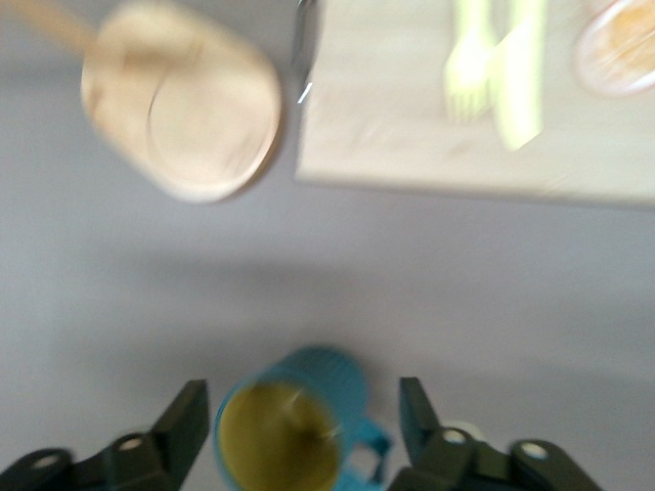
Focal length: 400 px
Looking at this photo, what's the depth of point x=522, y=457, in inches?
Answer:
3.9 in.
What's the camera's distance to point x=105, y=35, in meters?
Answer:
0.352 m.
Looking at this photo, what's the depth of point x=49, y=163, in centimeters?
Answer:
39.8 cm.
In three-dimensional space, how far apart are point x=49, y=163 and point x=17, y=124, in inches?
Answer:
2.4 in.
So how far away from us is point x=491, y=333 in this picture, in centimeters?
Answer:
27.8 cm.
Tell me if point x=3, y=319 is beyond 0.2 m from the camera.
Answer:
Yes.
